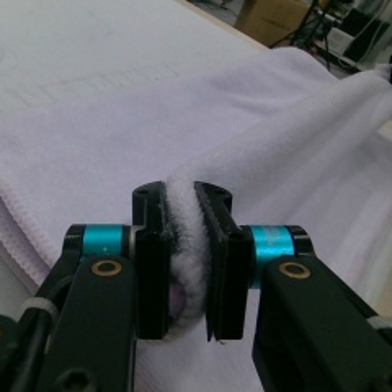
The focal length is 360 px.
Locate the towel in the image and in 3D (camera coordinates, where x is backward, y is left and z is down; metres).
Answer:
[124, 139], at (-0.216, 0.044, -0.035)

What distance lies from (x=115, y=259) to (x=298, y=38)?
9.635 feet

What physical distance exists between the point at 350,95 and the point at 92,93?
18.6 centimetres

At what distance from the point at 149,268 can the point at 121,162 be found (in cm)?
13.2

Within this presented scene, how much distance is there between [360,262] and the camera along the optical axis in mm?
227

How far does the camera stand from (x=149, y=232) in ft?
0.261

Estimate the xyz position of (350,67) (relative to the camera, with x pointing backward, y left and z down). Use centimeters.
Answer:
(-314.9, -126.0, -106.6)

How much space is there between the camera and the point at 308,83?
0.373 m

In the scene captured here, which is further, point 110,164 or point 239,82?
point 239,82

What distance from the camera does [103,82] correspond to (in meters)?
0.271

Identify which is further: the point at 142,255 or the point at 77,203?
the point at 77,203

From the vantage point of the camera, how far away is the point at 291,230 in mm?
87

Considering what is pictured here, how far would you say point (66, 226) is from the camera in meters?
0.155

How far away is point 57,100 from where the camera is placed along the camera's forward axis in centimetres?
23.1

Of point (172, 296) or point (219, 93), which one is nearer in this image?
point (172, 296)

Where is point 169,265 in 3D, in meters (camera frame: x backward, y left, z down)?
(-0.082, 0.006, 0.016)

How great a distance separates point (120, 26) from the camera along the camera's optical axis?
0.367 m

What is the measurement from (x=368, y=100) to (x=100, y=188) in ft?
0.745
